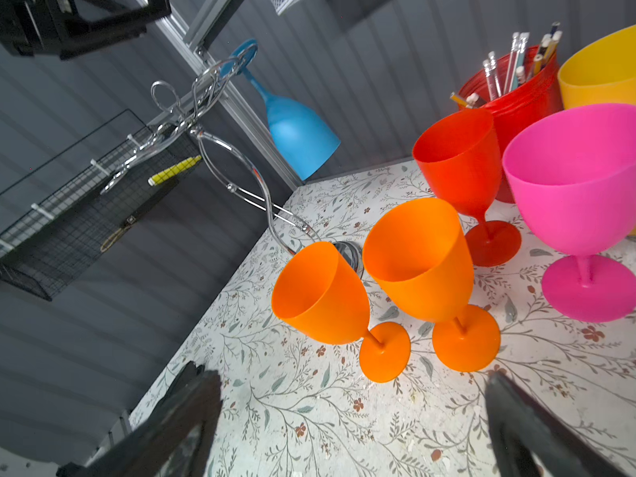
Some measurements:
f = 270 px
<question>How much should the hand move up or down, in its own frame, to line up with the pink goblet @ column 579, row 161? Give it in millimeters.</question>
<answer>Up by 38 mm.</answer>
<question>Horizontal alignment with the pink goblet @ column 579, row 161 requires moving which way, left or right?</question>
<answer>Right.</answer>
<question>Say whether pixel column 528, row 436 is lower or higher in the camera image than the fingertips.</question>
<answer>Lower.</answer>
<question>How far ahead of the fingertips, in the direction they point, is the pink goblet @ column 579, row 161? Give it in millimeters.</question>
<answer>157 mm.</answer>
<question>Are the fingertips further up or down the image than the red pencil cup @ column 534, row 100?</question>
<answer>Down.</answer>
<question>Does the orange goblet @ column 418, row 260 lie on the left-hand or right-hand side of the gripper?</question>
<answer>Right.</answer>
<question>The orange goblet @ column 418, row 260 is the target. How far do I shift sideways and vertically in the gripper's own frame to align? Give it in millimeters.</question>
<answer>Right by 69 mm and down by 59 mm.</answer>
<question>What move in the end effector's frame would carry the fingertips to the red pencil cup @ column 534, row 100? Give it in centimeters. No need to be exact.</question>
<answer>Right by 20 cm, up by 8 cm and forward by 26 cm.</answer>
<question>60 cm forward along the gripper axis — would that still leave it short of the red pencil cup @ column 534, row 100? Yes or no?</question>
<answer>No.</answer>
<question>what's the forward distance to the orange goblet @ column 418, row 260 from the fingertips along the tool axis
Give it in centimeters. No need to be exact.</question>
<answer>17 cm.</answer>
